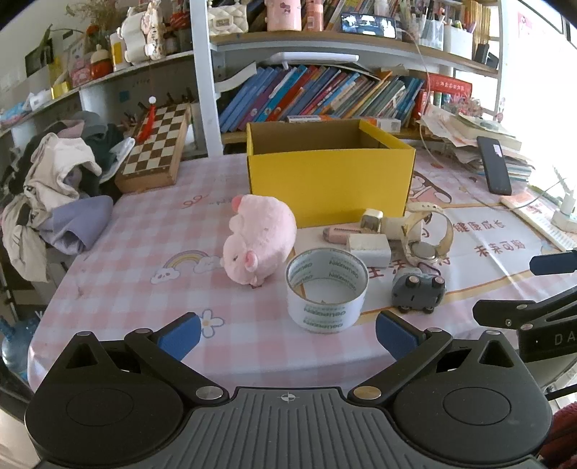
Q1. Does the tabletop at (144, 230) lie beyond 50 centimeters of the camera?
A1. no

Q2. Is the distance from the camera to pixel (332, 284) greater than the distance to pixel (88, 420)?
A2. yes

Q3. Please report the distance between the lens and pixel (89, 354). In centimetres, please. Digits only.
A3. 7.0

